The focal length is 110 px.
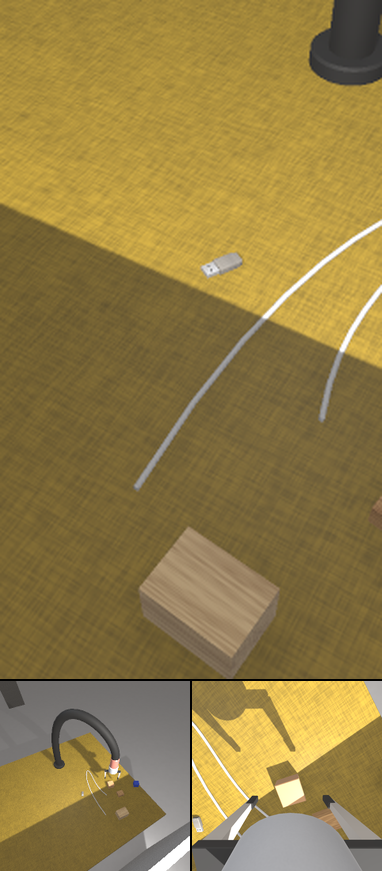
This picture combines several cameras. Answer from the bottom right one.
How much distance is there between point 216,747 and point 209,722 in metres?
0.043

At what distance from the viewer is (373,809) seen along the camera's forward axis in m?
0.228

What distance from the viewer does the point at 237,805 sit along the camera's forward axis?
239 mm

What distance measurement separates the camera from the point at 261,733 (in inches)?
7.90

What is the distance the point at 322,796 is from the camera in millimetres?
226

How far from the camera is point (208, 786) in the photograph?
231mm

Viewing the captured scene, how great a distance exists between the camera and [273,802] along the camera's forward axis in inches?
9.20

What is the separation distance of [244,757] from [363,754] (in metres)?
0.215

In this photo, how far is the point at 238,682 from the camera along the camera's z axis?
0.600 feet

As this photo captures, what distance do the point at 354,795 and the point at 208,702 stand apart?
1.021 ft

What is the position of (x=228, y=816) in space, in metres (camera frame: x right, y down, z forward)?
(-0.126, 0.087, 0.246)

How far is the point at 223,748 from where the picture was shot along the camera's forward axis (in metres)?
0.210

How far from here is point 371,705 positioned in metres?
0.183

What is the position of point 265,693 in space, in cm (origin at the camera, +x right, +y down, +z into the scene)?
(-3.5, -13.3, 18.5)

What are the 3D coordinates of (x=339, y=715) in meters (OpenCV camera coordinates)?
(0.087, -0.100, 0.189)

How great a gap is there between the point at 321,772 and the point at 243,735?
156 mm

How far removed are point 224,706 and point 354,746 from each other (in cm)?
23.3
